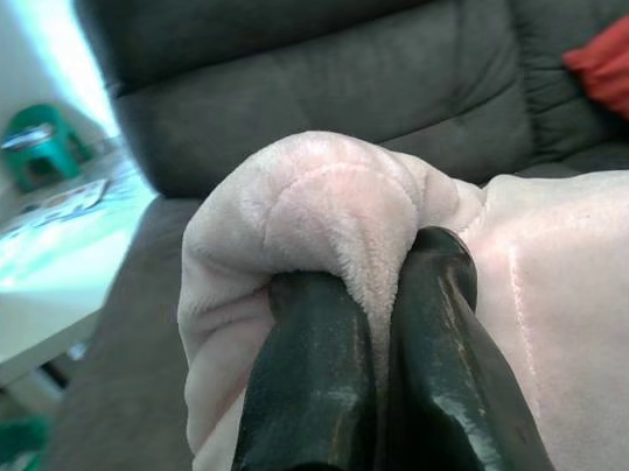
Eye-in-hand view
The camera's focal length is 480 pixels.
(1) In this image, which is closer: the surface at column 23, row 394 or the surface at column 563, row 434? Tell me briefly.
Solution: the surface at column 563, row 434
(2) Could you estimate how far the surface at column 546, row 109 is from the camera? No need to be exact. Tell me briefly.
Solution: 821 mm from the camera.
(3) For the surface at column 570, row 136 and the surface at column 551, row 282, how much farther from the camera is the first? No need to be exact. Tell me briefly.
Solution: 726 mm.
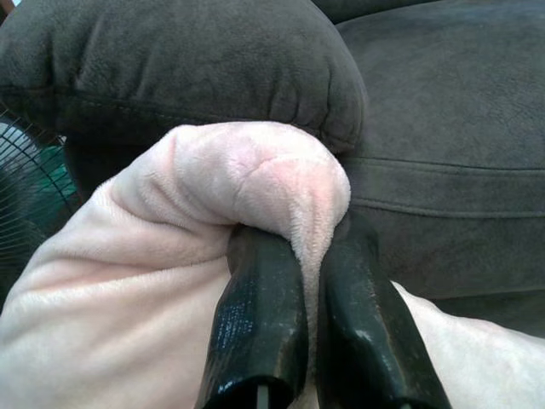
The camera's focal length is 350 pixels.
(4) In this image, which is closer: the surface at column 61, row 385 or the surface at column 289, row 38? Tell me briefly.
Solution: the surface at column 61, row 385
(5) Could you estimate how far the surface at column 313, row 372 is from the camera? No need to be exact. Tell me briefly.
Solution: 69 mm from the camera.
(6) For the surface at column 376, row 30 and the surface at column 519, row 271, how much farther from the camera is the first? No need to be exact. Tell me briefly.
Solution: 151 mm.
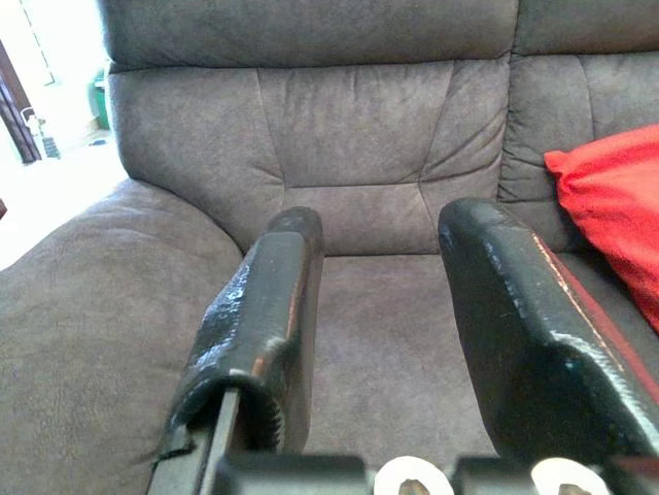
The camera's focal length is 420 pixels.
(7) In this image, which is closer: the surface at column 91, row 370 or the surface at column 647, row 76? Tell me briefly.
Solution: the surface at column 91, row 370
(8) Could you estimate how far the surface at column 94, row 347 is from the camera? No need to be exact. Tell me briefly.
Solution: 433 mm from the camera.
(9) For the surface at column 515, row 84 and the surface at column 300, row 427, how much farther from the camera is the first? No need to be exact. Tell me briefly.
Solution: 622 mm.
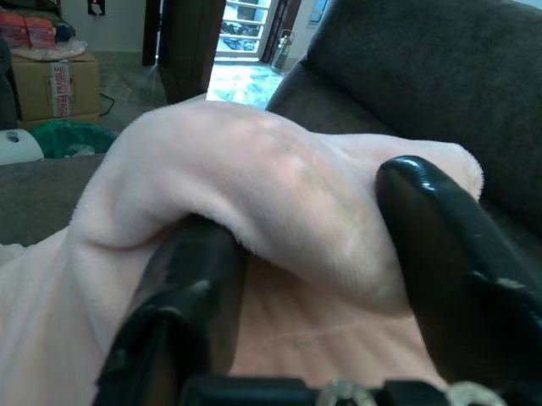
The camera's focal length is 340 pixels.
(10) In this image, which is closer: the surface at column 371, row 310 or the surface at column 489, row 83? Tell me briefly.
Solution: the surface at column 371, row 310
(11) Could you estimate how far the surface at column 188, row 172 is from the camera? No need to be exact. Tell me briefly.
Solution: 68 mm from the camera.
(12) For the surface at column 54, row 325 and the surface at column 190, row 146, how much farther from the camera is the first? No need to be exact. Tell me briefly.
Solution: 35 mm.
